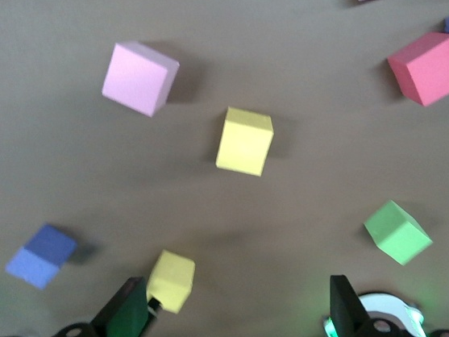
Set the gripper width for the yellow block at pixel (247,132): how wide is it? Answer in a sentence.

Side to side, the width of the yellow block at pixel (247,132) is about 5.9 centimetres.

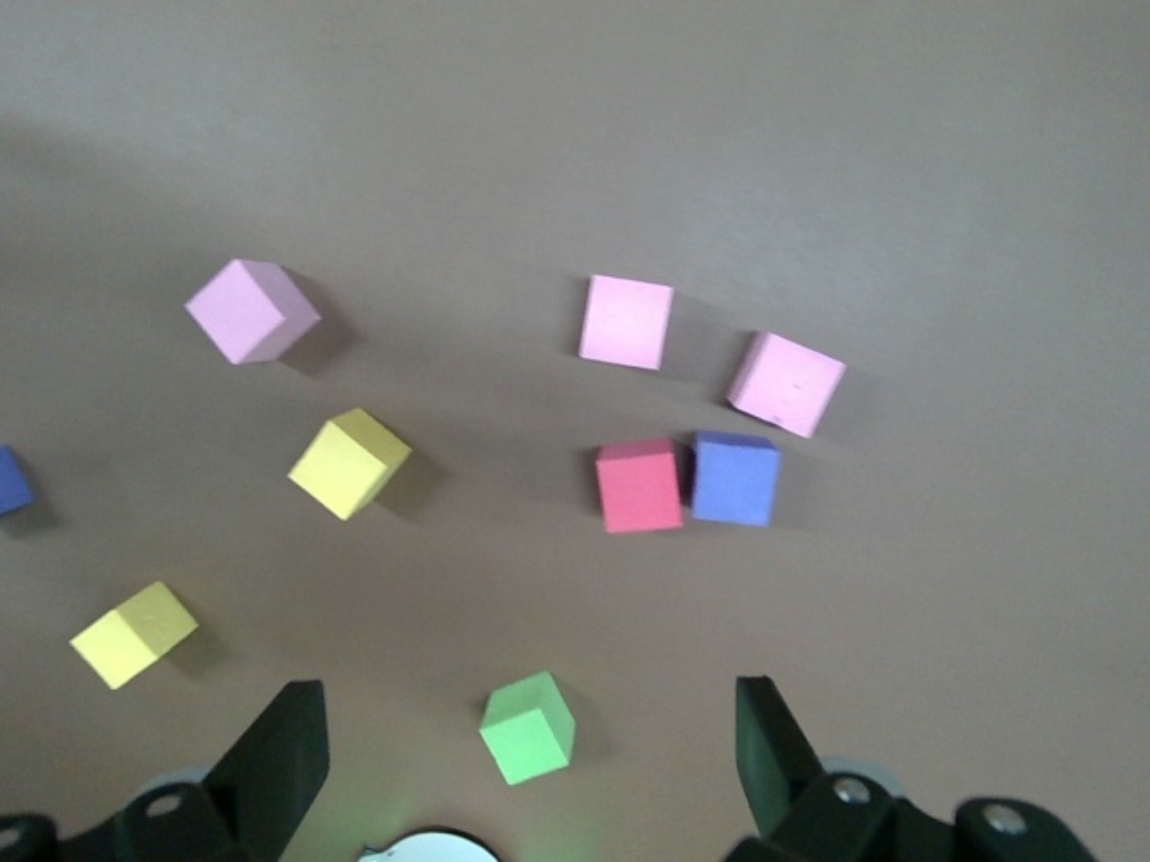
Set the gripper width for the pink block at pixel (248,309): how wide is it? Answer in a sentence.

Side to side, the width of the pink block at pixel (248,309) is about 8.3 centimetres.

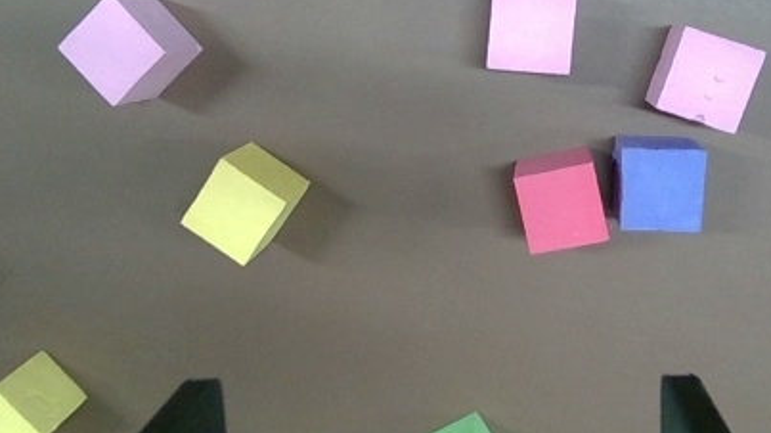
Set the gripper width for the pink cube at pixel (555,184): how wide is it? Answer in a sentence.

Side to side, the width of the pink cube at pixel (555,184) is about 5.8 centimetres.

